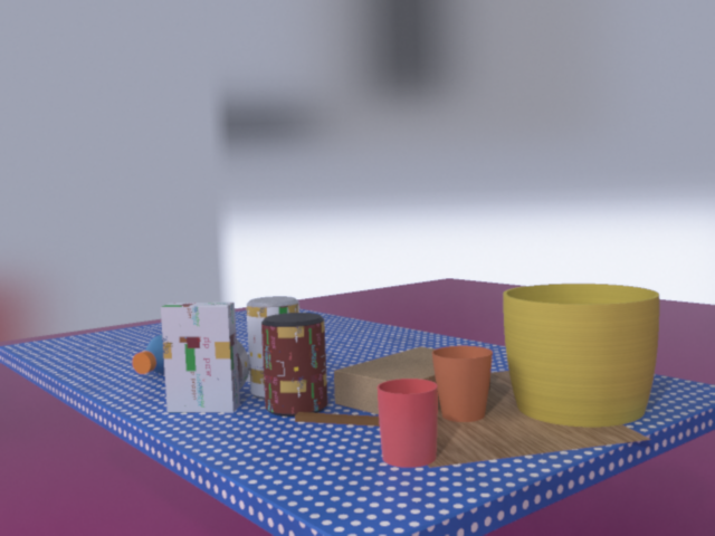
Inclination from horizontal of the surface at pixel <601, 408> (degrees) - 78°
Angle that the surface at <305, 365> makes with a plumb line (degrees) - 0°
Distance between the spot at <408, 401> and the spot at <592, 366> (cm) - 21 cm
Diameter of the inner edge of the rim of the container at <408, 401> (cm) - 5 cm
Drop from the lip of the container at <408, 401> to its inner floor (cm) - 7 cm
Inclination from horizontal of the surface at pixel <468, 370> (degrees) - 84°
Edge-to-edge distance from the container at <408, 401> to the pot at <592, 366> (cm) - 14 cm
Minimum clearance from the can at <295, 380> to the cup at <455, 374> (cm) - 13 cm
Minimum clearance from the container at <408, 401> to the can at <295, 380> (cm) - 15 cm
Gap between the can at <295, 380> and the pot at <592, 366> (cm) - 21 cm
